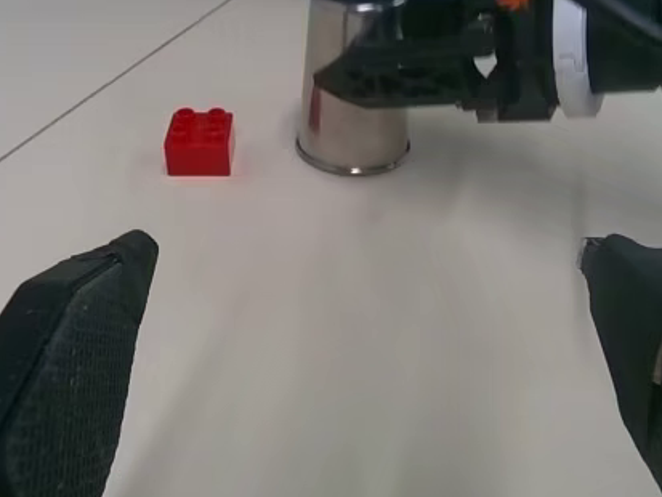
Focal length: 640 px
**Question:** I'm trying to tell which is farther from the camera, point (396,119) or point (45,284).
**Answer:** point (396,119)

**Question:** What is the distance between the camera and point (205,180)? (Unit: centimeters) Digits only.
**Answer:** 31.8

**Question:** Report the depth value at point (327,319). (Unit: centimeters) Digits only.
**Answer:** 25.1

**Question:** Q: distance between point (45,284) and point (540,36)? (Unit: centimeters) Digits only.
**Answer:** 20.3

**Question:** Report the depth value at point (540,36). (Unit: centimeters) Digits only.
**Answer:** 22.6

